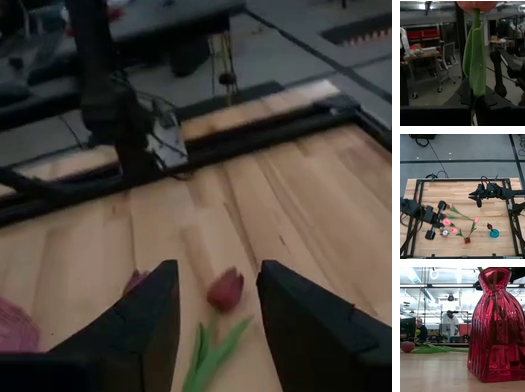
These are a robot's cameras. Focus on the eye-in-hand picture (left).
<question>Quick sanity check: is the maroon tulip at (226, 289) closer than 39 centimeters to the end effector tips?</question>
<answer>yes</answer>
